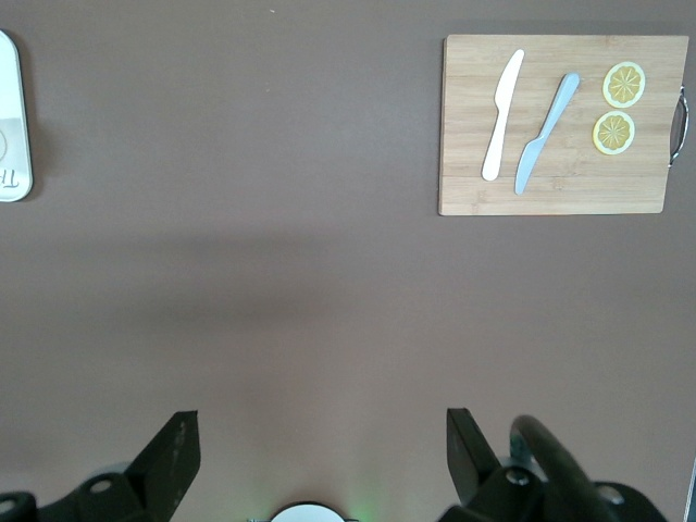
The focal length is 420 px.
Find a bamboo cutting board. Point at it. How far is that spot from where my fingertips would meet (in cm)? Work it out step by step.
Where the fingertips would meet: pixel (322, 415), depth ≈ 16.4 cm
Bamboo cutting board: pixel (576, 179), depth ≈ 59.7 cm
Ahead = object depth − fingertip depth = 59.7 − 16.4 = 43.3 cm
Right of the fingertips ≈ 33.5 cm
Down from the fingertips ≈ -17.8 cm
Distance = √(ahead² + right² + down²) = √(43.3² + 33.5² + (-17.8)²) = 57.6 cm
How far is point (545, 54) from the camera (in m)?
0.558
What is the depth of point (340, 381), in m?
0.657
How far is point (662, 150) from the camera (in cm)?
59.6
